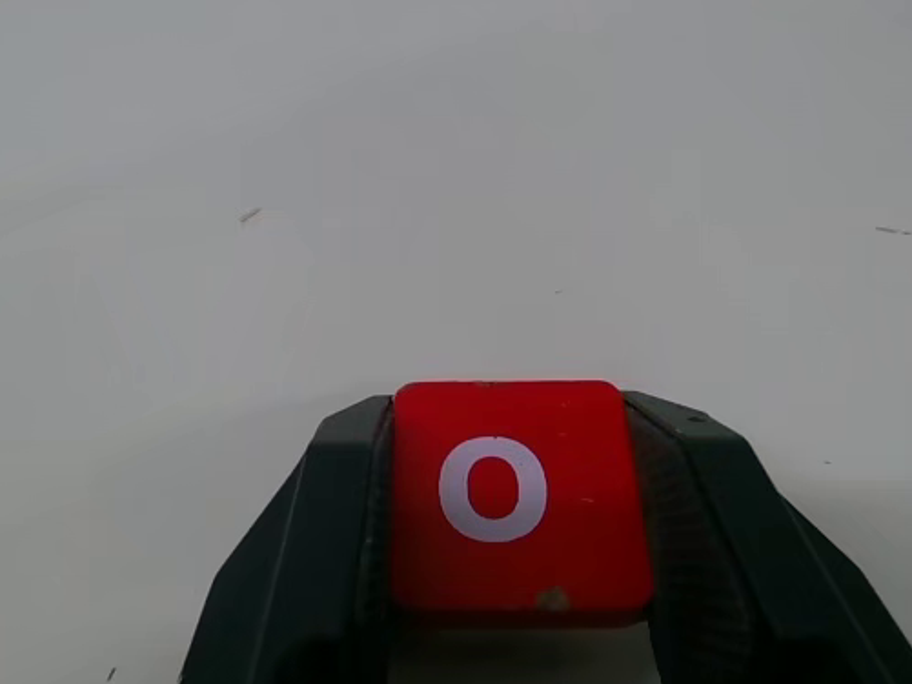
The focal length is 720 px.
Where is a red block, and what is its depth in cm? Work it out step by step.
Position in the image: (517, 524)
Edge pixels: (521, 382), (521, 624)
Size in pixels = 624 - 382 = 242 px
Physical size ≈ 3.0 cm
Distance from the camera = focal length · physical size / size in pixels = 720 · 3.0 / 242 = 8.9 cm
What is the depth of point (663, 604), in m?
0.077
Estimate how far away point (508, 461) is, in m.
0.088
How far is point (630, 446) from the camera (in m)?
0.089
